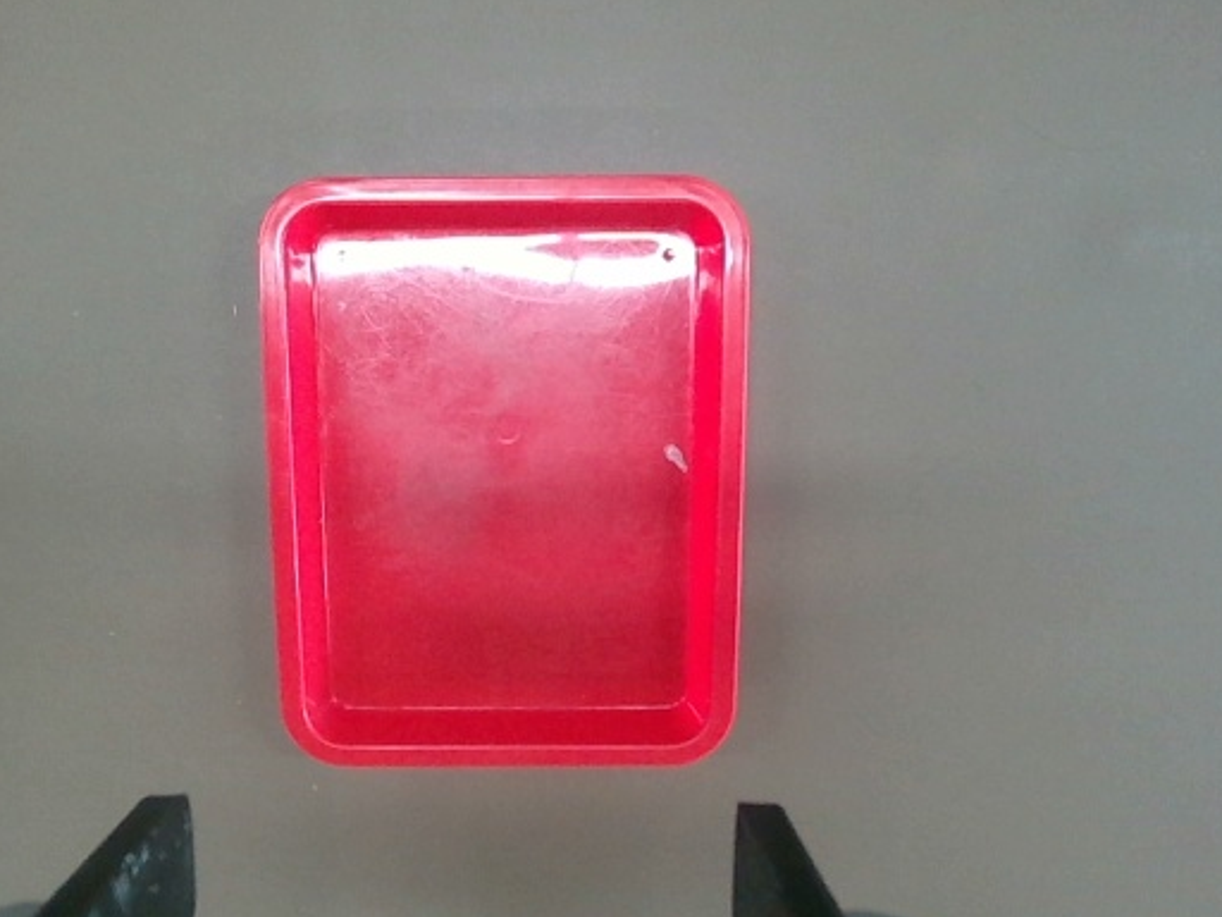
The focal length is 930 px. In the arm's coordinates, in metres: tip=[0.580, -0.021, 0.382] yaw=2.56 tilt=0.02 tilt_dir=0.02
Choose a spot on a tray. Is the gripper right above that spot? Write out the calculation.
Tray: at (507, 471)
Going straight down, the gripper lands at: (519, 504)
Gap right in the image ≈ -0.007 m
Gap up in the image ≈ 0.020 m
Image right, in the arm's axes = (cos(yaw), sin(yaw)) = (cos(2.56), sin(2.56)) = (-0.836, 0.549)
Image up, in the arm's axes = (-sin(yaw), cos(yaw)) = (-0.549, -0.836)
Move = gap right · image right + gap up · image up = -0.007 · (-0.836, 0.549) + 0.020 · (-0.549, -0.836) = (-0.005, -0.021) m
Goal = tip + move = (0.580, -0.021) + (-0.005, -0.021) = (0.575, -0.042) m
Length of the move = √((-0.005)² + (-0.021)²) = 0.022 m
Lined up (within 0.02 m)? 0.022 ≥ 0.02, so no
